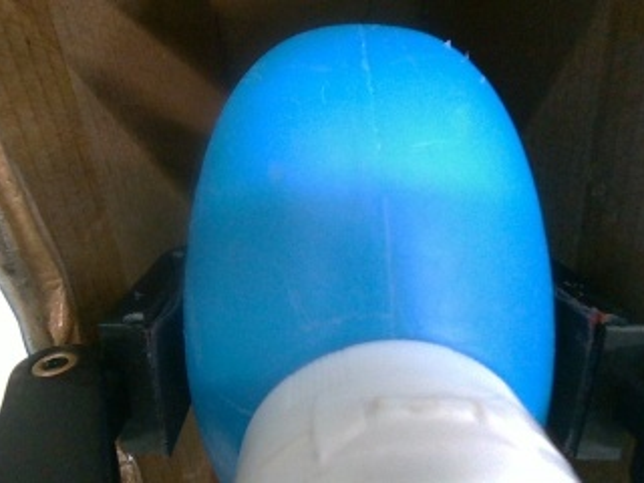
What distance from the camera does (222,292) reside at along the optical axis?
0.215ft

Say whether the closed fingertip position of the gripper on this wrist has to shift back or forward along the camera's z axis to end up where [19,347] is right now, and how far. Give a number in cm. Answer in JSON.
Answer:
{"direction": "forward", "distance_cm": 17.7}

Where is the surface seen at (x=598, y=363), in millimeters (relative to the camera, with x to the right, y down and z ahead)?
(44, 19, 70)

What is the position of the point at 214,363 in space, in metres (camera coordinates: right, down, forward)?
(-0.016, 0.018, 0.066)

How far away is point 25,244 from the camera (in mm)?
75

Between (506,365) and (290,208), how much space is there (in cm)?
3.9

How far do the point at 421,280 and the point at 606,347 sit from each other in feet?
0.110

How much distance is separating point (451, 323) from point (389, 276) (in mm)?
11

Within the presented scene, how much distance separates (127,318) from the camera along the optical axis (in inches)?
2.71

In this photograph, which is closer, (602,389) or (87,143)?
(602,389)

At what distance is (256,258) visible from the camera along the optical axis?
64 millimetres

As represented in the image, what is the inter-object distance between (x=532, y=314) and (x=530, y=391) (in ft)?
0.038

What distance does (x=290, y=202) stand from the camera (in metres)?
0.063

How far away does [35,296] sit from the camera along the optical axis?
7.2 cm

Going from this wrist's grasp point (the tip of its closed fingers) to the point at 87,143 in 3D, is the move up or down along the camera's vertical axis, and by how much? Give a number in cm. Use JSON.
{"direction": "up", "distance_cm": 2.9}

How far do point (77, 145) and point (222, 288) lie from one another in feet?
0.180

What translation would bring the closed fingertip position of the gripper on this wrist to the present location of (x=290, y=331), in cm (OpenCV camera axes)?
(-1.0, 0.5, -5.2)

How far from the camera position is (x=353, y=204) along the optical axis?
0.062m

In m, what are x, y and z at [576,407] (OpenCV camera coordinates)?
(0.042, 0.028, 0.073)

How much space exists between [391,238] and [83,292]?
0.054 m

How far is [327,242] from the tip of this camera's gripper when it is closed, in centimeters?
5.3

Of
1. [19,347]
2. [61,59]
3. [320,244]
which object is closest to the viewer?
[320,244]

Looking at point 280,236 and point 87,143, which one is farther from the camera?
point 87,143

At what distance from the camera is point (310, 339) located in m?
0.061

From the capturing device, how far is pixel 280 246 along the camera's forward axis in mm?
63

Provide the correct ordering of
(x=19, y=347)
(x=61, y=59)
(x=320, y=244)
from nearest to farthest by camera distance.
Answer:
(x=320, y=244), (x=61, y=59), (x=19, y=347)
